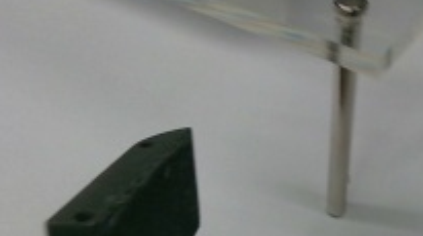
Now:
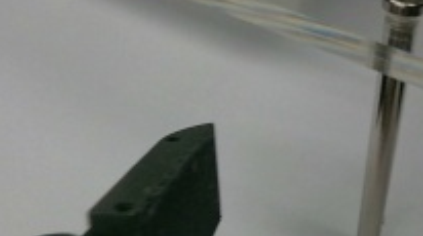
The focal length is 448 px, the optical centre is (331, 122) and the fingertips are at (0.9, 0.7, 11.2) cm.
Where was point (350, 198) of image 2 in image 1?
[321, 162]
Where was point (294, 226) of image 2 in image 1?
[269, 186]
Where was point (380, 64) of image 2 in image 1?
[333, 57]
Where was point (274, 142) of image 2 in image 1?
[255, 120]
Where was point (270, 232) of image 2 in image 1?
[251, 194]
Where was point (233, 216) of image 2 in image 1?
[213, 184]
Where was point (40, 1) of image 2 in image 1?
out of view
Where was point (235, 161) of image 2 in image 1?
[221, 137]
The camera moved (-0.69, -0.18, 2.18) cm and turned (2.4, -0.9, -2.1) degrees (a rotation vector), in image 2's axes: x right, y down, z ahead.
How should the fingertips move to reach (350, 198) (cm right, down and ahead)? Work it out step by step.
Match in image 1: (321, 162)
Lens distortion: small
With the camera's turn undone = (321, 162) rotated by (-2.4, 0.9, 2.1) degrees = (326, 181)
Shift in x = 326 - 350 = -24 px
Pixels from centre = 326 - 331 = -5 px
Depth = (focal length * move right - pixels from centre * move ahead) / shift = (448 * (-0.69) - (-5) * 2.18) / (-24) = (-309.12 - (-10.9)) / (-24) = -298.22 / (-24) = 12.4 cm
Right of the camera = (x - centre x) * depth / focal length = (350 - 331) * 12.4 / 448 = 0.5 cm
Down from the camera = (y - centre y) * depth / focal length = (198 - 122) * 12.4 / 448 = 2.1 cm
Offset = (right, down, depth) - fingertips = (0.5, 2.1, 12.4) - (0.9, 0.7, 11.2) = (-0.4, 1.4, 1.2) cm
Between the fingers? maybe
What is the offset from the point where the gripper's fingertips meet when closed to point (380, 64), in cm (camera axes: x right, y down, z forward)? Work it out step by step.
Match in image 1: (333, 57)
Lens distortion: small
With the camera's turn undone = (333, 57) rotated by (-2.4, 0.9, 2.1) degrees = (342, 76)
Shift in x = 342 - 380 = -38 px
Pixels from centre = 342 - 331 = 11 px
Depth = (focal length * move right - pixels from centre * move ahead) / shift = (448 * (-0.69) - 11 * 2.18) / (-38) = (-309.12 - 23.98) / (-38) = -333.1 / (-38) = 8.8 cm
Right of the camera = (x - centre x) * depth / focal length = (380 - 331) * 8.8 / 448 = 1.0 cm
Down from the camera = (y - centre y) * depth / focal length = (64 - 122) * 8.8 / 448 = -1.1 cm
Offset = (right, down, depth) - fingertips = (1.0, -1.1, 8.8) - (0.9, 0.7, 11.2) = (0.1, -1.8, -2.4) cm
Between the fingers? no
